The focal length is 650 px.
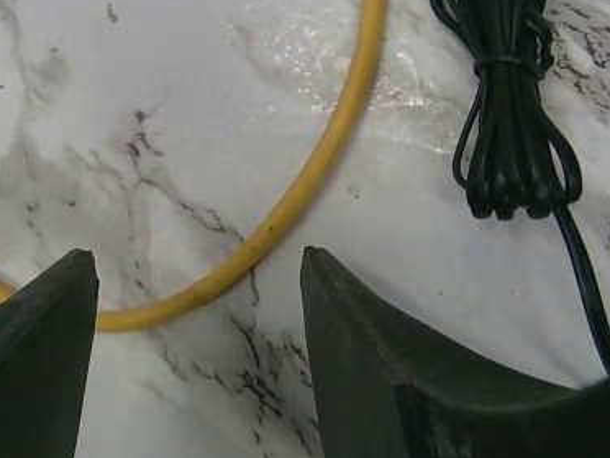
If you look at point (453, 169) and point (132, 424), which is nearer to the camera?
point (453, 169)

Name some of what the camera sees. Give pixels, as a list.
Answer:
- bundled cord (505, 87)
- yellow cable (353, 79)

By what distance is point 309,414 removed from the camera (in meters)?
0.178

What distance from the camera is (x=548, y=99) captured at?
161mm

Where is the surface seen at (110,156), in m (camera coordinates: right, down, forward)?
(-0.058, -0.022, 0.187)

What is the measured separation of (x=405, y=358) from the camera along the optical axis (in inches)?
3.43

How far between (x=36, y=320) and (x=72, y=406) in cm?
3.2

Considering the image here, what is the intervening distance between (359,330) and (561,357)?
3.37 inches

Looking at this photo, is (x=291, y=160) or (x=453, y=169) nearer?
(x=453, y=169)

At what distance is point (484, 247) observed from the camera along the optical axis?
16.6 centimetres

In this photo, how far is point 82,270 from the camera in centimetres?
13.1

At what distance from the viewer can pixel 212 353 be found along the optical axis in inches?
7.20

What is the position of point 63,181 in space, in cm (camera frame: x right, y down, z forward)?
(-7.4, -1.4, 19.1)

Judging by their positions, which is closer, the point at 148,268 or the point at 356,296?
the point at 356,296

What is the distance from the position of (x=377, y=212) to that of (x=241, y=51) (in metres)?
0.058

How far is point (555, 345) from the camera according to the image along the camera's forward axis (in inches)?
6.45

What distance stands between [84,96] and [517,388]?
0.156m

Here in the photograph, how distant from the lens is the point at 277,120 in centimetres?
17.6
